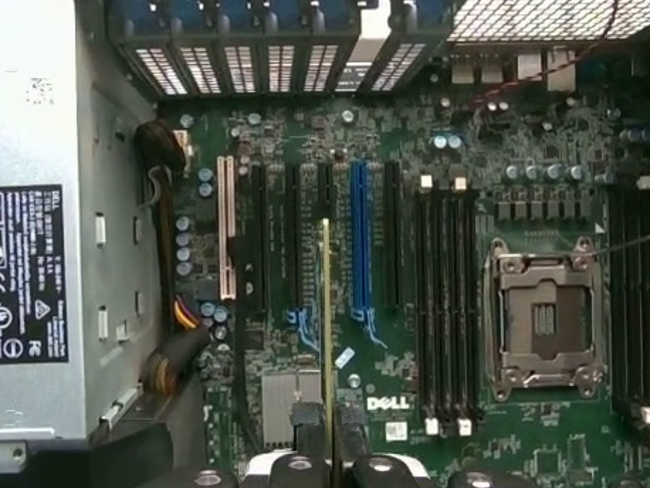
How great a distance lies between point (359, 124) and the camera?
13.82 inches

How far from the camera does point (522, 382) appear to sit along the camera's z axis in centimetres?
35.7

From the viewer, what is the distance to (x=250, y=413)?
13.66 inches

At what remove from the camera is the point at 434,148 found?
1.162ft

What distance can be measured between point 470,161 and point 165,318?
214 mm

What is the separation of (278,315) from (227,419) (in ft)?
0.237

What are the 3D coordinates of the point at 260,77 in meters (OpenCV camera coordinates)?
(-0.035, -0.091, 0.301)

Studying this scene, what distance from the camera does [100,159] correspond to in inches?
8.69

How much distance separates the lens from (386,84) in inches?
12.82

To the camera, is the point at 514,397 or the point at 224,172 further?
the point at 514,397

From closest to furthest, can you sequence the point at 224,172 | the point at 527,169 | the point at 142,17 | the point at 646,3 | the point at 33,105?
the point at 33,105, the point at 142,17, the point at 646,3, the point at 224,172, the point at 527,169

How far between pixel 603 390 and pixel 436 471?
0.390 ft

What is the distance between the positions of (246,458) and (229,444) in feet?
0.046

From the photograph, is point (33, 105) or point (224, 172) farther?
point (224, 172)

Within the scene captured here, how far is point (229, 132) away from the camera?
343mm

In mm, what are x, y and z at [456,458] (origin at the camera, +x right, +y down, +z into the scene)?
(82, 136, 359)

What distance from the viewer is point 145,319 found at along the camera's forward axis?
29.8 centimetres

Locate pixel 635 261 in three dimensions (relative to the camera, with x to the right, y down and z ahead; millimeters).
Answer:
(196, 11, 365)

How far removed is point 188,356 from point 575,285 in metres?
0.242

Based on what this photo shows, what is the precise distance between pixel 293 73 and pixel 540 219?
0.598 feet

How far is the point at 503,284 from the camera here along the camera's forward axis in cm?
35.5

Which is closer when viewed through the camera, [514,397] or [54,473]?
[54,473]

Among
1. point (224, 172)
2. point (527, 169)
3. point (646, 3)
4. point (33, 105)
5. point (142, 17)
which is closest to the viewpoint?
point (33, 105)
